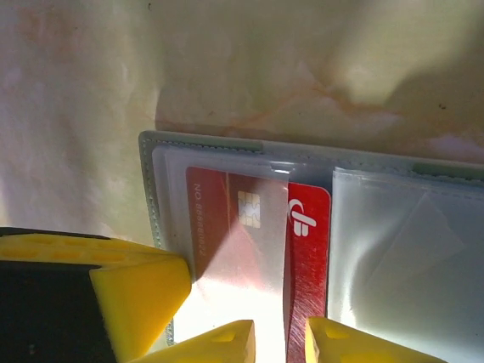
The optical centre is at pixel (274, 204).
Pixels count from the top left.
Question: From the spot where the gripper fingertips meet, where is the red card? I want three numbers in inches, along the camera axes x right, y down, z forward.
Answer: 0.3, -0.8, 0.2

